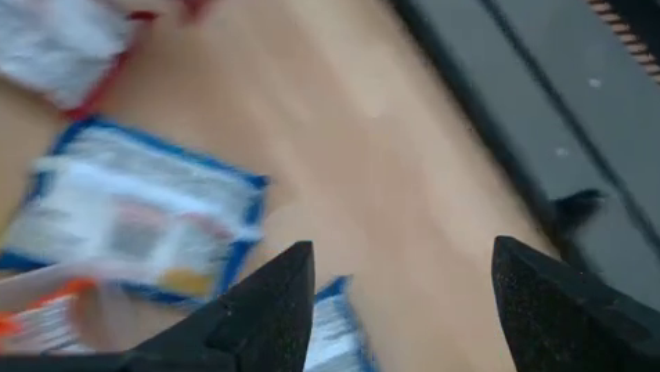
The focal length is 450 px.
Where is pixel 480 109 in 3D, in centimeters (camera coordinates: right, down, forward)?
(15.5, -7.8, 45.0)

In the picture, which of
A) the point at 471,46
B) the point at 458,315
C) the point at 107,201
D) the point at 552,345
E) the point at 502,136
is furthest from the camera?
the point at 471,46

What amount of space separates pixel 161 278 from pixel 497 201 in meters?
0.31

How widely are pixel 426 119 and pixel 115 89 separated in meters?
0.28

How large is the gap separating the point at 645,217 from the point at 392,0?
71.23 inches

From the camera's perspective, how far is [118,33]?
0.34 metres

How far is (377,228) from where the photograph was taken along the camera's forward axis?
38.7cm

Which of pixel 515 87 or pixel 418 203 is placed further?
pixel 515 87

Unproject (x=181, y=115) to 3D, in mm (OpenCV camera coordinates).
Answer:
(-117, -56, 365)

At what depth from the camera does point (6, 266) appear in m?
0.28

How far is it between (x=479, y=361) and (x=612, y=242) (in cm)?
159.0

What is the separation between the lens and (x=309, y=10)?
43.7 centimetres

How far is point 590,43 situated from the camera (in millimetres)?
1982

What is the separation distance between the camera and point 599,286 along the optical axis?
0.08 meters

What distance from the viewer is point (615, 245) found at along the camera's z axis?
5.396 ft

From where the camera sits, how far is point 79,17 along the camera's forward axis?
12.75 inches

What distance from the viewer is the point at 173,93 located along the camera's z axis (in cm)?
36.8

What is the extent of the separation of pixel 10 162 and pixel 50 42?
0.09 meters

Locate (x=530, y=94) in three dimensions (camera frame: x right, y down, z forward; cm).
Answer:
(80.7, -36.6, 173.9)

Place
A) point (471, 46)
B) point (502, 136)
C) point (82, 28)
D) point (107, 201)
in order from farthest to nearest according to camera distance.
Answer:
1. point (471, 46)
2. point (502, 136)
3. point (82, 28)
4. point (107, 201)

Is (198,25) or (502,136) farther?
(502,136)

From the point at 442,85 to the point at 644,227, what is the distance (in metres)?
1.74

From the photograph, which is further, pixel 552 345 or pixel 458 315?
pixel 458 315
